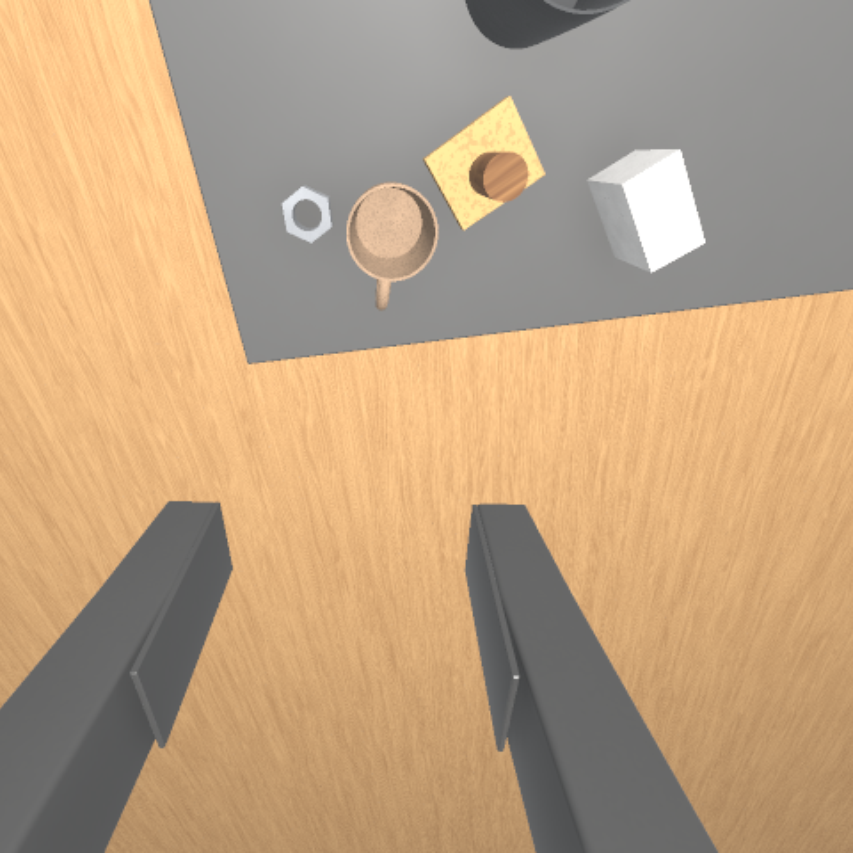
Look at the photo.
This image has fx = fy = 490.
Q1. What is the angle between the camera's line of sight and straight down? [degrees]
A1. 30°.

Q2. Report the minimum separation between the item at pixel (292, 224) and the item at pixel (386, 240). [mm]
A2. 17 millimeters.

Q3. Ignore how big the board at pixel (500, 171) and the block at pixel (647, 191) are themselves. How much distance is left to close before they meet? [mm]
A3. 42 millimeters.

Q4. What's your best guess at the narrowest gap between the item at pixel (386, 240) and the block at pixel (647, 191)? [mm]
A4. 140 millimeters.

